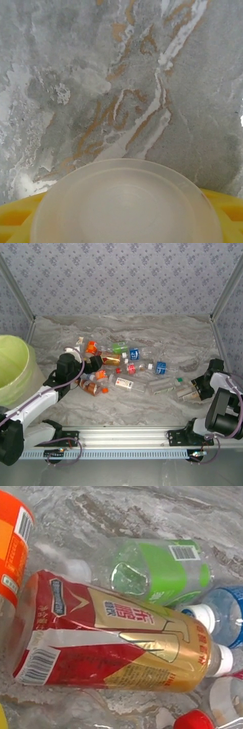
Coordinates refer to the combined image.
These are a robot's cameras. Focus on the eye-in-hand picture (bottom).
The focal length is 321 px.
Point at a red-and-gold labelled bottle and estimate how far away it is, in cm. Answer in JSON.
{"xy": [115, 641], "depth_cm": 20.1}
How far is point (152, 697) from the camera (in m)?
0.277
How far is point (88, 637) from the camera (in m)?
0.191
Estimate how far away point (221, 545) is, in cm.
45.5
